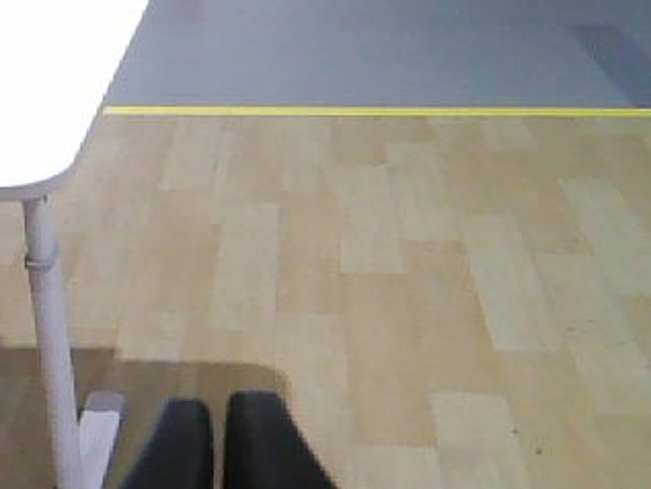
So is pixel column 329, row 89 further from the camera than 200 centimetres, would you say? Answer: yes
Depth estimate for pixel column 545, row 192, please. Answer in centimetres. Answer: Around 245.3 centimetres.
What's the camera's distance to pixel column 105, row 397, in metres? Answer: I'd say 1.667 metres.
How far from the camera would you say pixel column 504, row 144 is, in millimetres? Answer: Pixel column 504, row 144 sits about 2698 millimetres away.
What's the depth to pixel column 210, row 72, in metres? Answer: Somewhere near 3.196 metres.
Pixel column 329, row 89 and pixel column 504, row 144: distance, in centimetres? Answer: The distance is about 61.4 centimetres.
